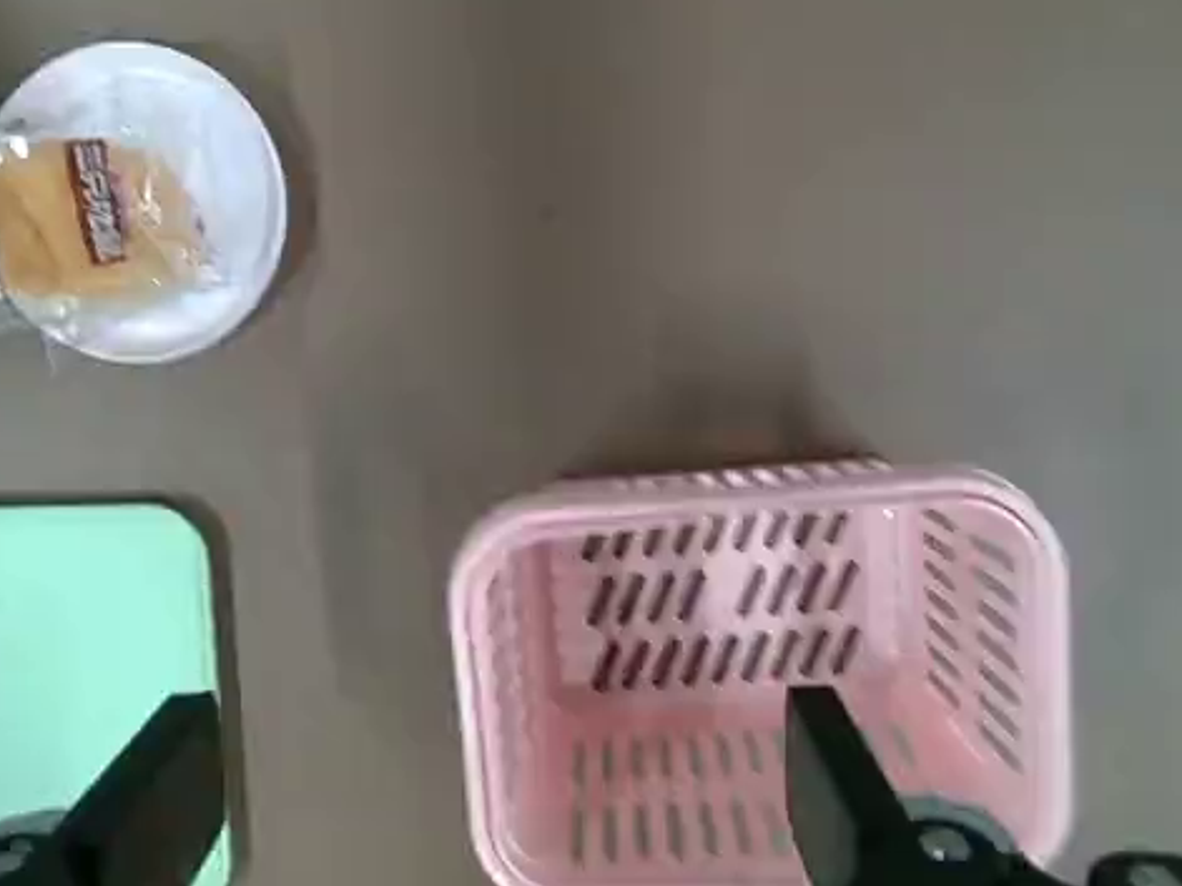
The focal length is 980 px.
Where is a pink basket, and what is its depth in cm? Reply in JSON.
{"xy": [638, 618], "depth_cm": 59.3}
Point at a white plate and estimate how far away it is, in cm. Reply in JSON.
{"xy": [146, 91], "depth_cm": 56.9}
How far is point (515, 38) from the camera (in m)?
0.56
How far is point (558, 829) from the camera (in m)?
0.50
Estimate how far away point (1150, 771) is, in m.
0.59
